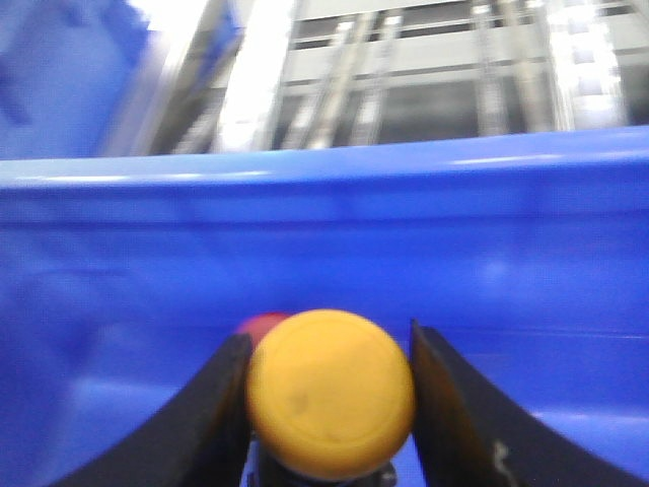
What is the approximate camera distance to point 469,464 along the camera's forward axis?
0.074 meters

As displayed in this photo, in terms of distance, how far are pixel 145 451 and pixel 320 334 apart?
0.047 meters

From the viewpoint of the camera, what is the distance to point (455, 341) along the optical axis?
304 millimetres

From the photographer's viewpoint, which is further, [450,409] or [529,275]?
[529,275]

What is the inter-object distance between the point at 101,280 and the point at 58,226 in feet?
0.194

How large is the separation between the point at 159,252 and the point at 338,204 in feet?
0.358

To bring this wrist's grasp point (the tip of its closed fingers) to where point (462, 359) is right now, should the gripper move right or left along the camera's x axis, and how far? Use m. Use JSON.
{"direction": "right", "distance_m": 0.024}

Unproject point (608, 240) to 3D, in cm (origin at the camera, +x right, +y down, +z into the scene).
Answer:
(12.0, 0.4, 21.0)

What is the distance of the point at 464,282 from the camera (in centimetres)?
25.5

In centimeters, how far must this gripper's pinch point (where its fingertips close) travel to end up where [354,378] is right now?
1.2

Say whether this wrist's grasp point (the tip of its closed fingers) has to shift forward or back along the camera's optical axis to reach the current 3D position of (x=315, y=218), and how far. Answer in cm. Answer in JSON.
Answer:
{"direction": "forward", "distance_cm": 10.2}

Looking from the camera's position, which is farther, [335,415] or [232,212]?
[232,212]

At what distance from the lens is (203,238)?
9.67 inches

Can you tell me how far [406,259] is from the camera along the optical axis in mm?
240

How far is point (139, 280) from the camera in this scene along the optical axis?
296mm

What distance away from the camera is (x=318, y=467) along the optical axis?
0.095 m

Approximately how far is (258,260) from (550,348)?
17.7 cm

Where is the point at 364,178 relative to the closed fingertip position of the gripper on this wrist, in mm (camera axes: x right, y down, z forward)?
(14, -53, 74)

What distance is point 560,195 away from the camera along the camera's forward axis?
18.8 centimetres

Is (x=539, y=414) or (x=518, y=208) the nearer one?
(x=518, y=208)

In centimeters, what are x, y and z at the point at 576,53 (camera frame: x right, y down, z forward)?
(20.9, -14.6, 41.3)

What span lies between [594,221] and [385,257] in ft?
0.292

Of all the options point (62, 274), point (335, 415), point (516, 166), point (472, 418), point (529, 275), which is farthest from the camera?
point (62, 274)

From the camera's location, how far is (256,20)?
1.821 feet

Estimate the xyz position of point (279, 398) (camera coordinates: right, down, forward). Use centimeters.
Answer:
(-0.8, 3.3, 10.0)

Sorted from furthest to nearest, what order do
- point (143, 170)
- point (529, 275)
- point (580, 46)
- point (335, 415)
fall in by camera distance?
1. point (580, 46)
2. point (529, 275)
3. point (143, 170)
4. point (335, 415)

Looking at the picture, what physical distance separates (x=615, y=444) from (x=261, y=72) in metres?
0.405
